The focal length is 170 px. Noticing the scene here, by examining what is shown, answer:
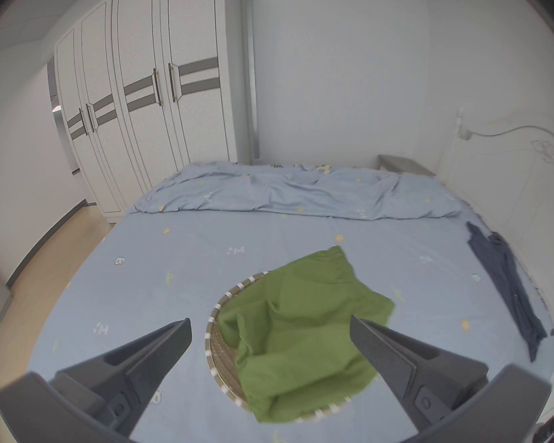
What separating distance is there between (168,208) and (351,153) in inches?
60.59

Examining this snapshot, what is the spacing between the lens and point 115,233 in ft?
1.86

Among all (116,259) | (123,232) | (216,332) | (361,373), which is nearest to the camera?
(361,373)

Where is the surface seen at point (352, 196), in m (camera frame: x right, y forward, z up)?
(0.297, 0.657, 0.100)

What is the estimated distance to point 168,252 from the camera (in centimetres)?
48.7

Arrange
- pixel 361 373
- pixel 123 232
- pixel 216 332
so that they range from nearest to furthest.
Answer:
pixel 361 373 < pixel 216 332 < pixel 123 232

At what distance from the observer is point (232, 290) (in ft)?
0.99

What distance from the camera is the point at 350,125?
1.36 metres

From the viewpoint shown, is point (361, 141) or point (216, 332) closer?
point (216, 332)

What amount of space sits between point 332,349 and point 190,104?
1.26 metres

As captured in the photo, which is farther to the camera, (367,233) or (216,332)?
(367,233)

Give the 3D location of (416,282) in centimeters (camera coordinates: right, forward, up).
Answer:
(39.0, 38.7, -16.3)

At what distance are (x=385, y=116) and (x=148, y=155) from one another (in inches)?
77.01

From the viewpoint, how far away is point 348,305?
25.3 centimetres

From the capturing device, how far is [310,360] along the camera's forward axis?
6.99 inches

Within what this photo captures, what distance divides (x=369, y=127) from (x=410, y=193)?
1.00 metres

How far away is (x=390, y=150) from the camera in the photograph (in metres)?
1.45

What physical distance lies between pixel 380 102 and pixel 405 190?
106.2cm

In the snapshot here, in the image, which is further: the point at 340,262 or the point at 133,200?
the point at 133,200

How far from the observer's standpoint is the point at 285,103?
1294 mm

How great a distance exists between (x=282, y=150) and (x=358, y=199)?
108.0 centimetres

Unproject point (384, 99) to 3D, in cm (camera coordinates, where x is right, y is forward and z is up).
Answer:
(93.3, 119.8, 106.8)

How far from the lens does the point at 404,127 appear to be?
1.31 meters
